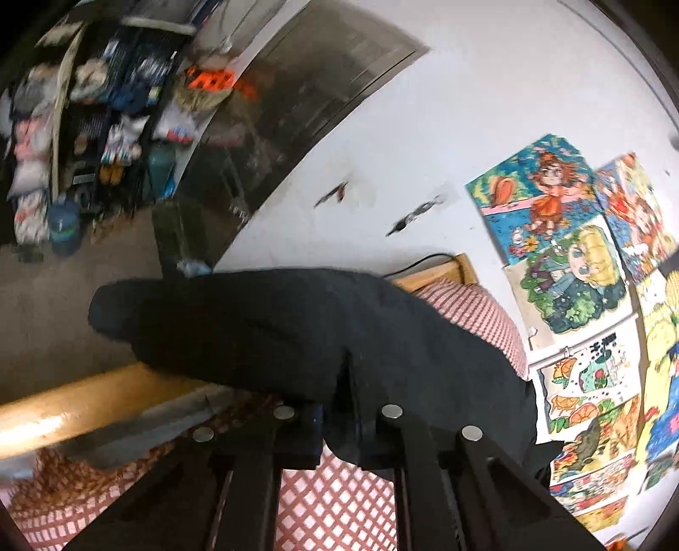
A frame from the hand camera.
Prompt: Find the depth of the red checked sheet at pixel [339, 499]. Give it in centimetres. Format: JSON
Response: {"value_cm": 10.0}

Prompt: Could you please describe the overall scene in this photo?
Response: A gripper with dark fingers reaches over a bed-like surface with red and white patterned fabric, where a piece of black cloth is lying or being held. Colourful drawings are fixed to the white wall on the right. On the left, a doorway opens onto an area with cluttered shelves.

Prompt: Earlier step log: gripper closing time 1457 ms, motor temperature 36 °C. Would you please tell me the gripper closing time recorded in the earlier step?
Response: The recorded gripper closing time was 1457 ms.

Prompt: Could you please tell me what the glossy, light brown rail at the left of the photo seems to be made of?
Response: It seems to be made of wood.

